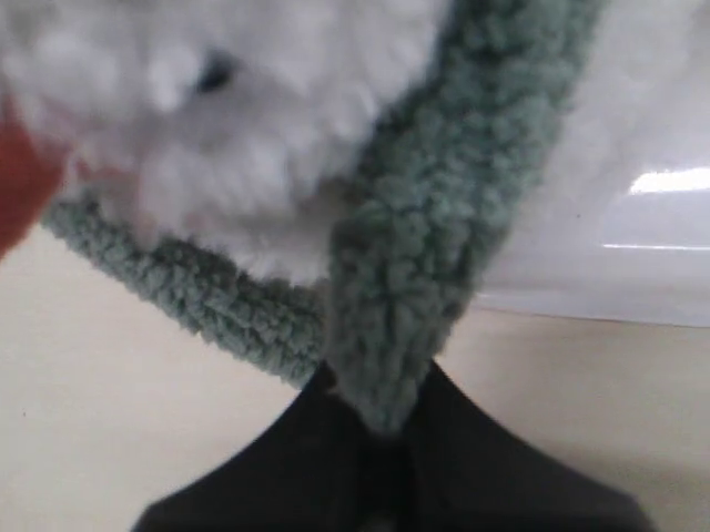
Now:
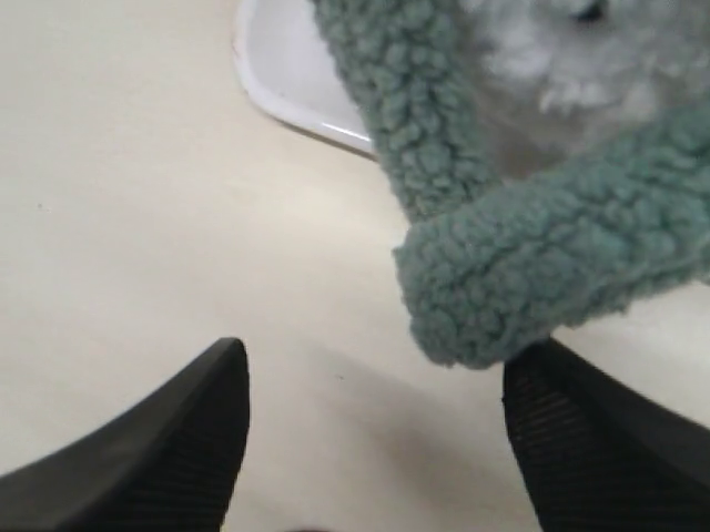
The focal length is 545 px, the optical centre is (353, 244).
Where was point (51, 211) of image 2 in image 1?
[22, 413]
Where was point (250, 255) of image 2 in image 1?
[177, 402]
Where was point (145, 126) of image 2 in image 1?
[69, 318]
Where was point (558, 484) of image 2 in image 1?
on the gripper
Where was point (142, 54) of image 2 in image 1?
[49, 258]
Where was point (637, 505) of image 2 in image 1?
on the gripper
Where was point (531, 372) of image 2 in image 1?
on the gripper
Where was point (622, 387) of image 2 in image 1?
on the gripper
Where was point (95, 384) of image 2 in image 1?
out of view
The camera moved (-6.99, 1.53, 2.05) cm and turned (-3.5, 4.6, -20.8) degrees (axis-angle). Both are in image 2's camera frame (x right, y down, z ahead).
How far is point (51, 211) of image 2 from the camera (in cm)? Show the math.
Same point in image 1: (22, 413)
Lens distortion: small
Without the rotation = (22, 413) rotated by (3.5, -4.6, 20.8) degrees = (-72, 245)
Disparity in x = -72 - 51 = -123 px
Pixels from centre = -72 - 353 = -425 px
Depth = (focal length * move right - pixels from centre * move ahead) / disparity = (545 * (-6.99) - (-425) * 2.05) / (-123) = (-3809.55 - (-871.25)) / (-123) = -2938.3 / (-123) = 23.9 cm
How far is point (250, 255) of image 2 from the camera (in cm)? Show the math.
Same point in image 1: (177, 402)
Lens distortion: small
Without the rotation = (177, 402) rotated by (3.5, -4.6, 20.8) degrees = (90, 290)
Disparity in x = 90 - 250 = -160 px
Pixels from centre = 90 - 353 = -263 px
Depth = (focal length * move right - pixels from centre * move ahead) / disparity = (545 * (-6.99) - (-263) * 2.05) / (-160) = (-3809.55 - (-539.15)) / (-160) = -3270.4 / (-160) = 20.4 cm
